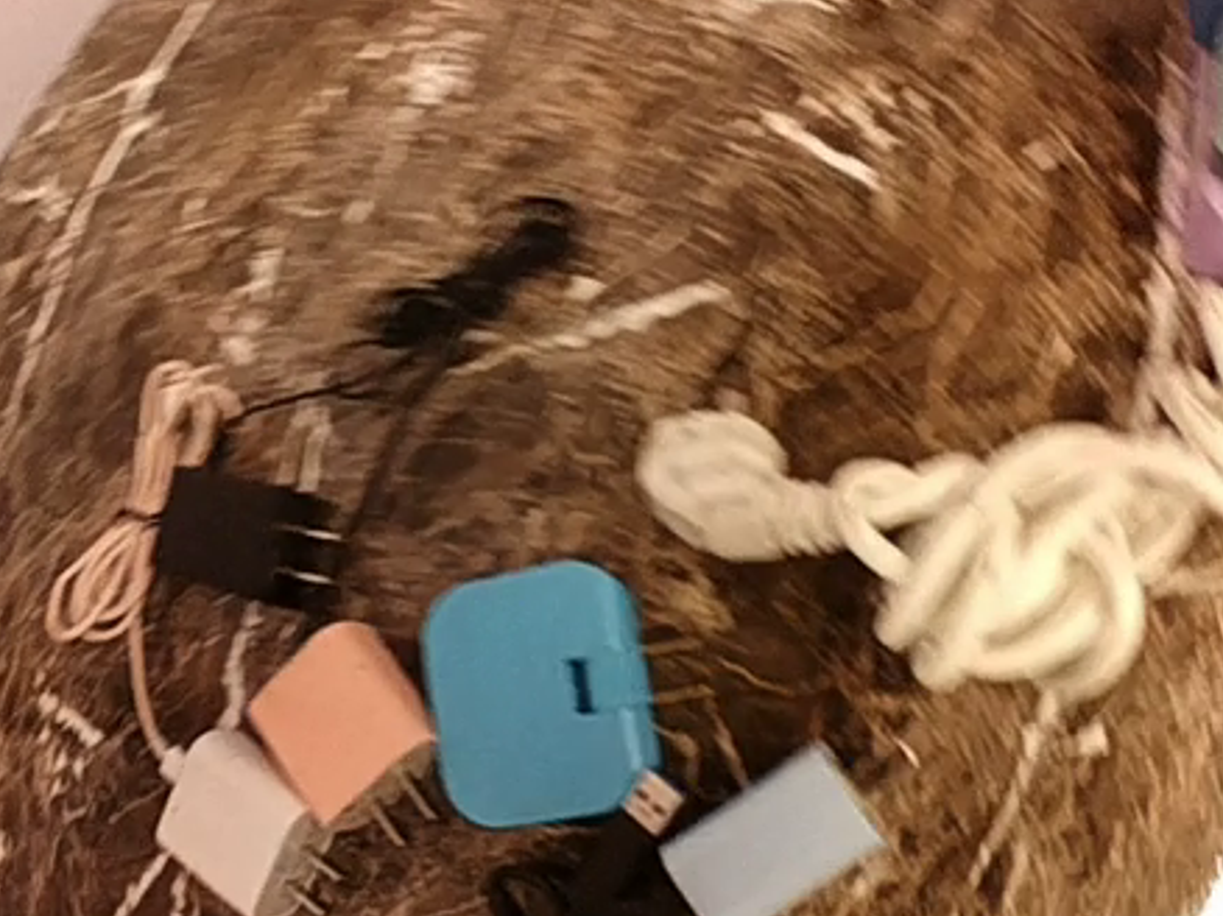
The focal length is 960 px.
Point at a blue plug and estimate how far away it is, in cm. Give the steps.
Location: (540, 691)
Opposite edges: (521, 573), (560, 819)
Span in the image = sqrt((560 - 521)^2 + (819 - 573)^2) = 249 px
Real span ≈ 6.4 cm
Depth = focal length * real span / span in the image = 960 * 6.4 / 249 = 24.7 cm
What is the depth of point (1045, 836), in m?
0.217
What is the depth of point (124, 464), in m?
0.315
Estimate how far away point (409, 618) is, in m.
0.270
